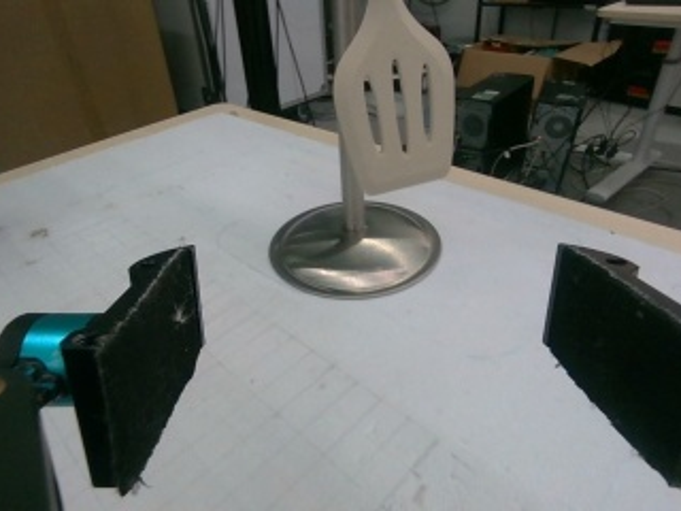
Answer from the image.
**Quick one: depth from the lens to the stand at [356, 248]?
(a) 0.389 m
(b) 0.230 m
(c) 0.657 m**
a

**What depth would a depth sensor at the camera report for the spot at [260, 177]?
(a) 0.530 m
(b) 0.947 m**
a

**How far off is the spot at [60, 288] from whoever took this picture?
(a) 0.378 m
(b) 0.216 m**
a

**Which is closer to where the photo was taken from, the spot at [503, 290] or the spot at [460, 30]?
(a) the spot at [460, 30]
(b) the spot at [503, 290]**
b

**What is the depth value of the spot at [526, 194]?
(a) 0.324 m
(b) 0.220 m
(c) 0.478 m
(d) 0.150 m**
c

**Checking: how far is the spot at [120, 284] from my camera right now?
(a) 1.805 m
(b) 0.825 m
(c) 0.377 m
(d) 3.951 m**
c

